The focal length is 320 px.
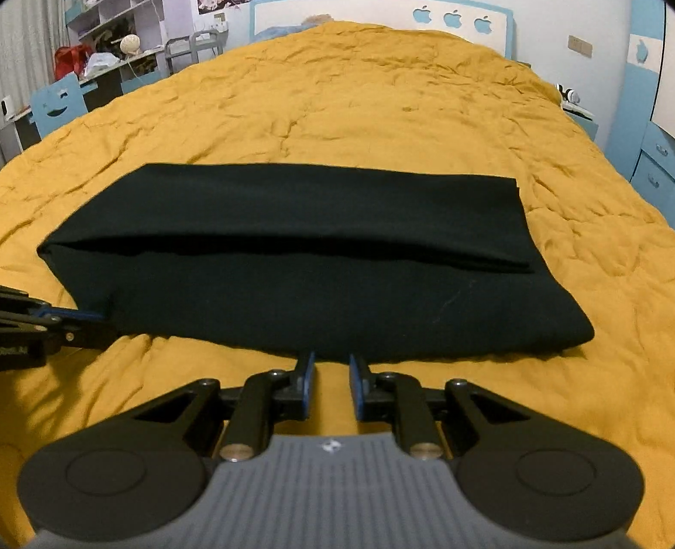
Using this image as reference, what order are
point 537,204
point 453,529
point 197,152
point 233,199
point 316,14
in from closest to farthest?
1. point 453,529
2. point 233,199
3. point 537,204
4. point 197,152
5. point 316,14

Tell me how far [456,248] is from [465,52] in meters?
1.29

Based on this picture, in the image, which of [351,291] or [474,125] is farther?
[474,125]

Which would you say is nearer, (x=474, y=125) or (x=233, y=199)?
(x=233, y=199)

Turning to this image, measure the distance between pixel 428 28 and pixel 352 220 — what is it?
1.79 m

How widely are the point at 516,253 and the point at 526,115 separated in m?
0.64

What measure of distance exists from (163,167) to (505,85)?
116.4 cm

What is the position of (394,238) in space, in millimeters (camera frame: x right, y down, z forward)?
(37, -23, 204)

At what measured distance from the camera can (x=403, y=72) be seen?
2.967 feet

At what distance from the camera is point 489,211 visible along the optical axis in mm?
248

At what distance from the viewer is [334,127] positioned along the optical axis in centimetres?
46.2

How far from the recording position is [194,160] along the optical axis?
1.361ft

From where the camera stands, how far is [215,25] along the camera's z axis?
157.2 centimetres

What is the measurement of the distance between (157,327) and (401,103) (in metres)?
0.60

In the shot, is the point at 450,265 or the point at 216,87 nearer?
the point at 450,265

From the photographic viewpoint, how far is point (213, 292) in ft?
0.54

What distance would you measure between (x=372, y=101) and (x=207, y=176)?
42.6 cm

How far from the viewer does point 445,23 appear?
1.28 metres

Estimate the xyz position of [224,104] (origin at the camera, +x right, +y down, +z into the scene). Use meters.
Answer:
(-0.265, -0.406, 0.656)

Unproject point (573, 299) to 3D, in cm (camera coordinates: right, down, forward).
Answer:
(15.3, 1.5, 16.7)

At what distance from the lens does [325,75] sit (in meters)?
0.92

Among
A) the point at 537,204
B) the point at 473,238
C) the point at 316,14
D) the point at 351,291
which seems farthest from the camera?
the point at 316,14

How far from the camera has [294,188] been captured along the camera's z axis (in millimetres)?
277
